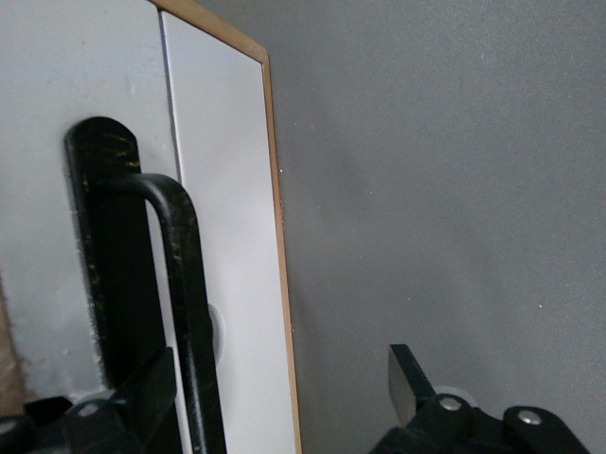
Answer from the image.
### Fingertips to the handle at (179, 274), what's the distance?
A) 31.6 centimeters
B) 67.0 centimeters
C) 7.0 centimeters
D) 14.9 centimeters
C

